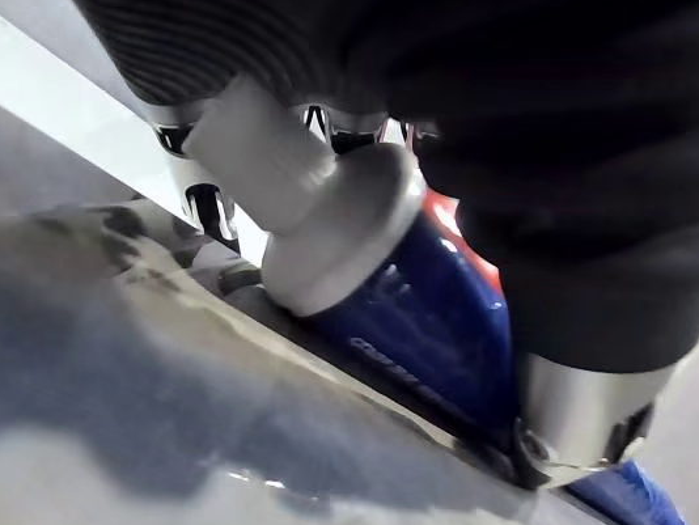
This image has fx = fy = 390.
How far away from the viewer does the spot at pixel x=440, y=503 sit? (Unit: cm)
9 cm
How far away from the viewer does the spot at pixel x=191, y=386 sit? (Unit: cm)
7 cm
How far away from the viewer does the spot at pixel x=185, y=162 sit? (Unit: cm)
11 cm
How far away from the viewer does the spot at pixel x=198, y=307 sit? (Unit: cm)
9 cm
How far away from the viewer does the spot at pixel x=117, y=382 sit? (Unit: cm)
6 cm
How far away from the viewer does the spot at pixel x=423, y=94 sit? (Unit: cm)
6 cm
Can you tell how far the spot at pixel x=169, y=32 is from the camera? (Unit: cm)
6 cm
